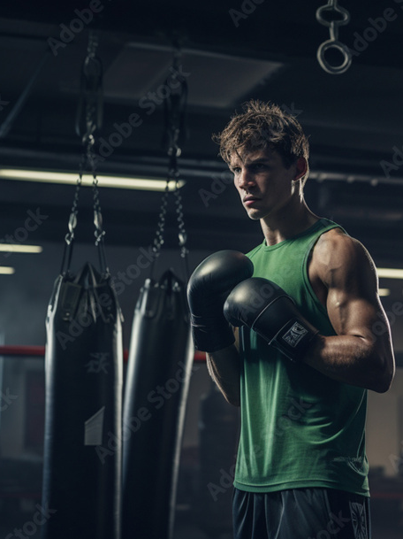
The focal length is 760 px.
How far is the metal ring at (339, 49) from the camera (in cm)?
212.4
